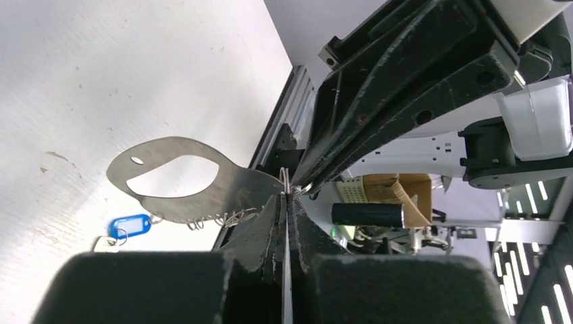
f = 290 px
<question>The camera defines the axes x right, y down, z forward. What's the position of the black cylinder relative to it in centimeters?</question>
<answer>(26.8, 14.8, 85.3)</answer>
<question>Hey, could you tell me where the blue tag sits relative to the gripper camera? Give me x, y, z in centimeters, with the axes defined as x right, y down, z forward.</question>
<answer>(-17.8, 6.8, 32.3)</answer>
